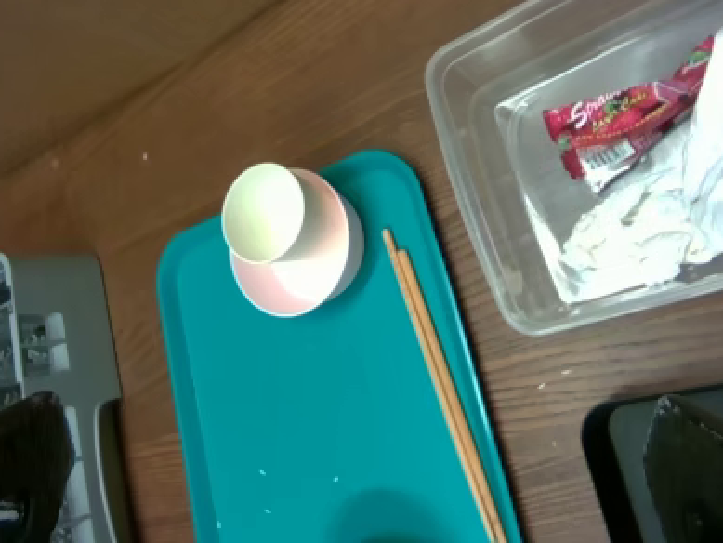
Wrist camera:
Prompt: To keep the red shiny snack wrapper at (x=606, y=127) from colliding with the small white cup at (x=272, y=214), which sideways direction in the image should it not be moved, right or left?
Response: Left.

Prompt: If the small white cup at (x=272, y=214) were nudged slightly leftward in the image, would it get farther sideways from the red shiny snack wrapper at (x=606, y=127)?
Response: Yes.

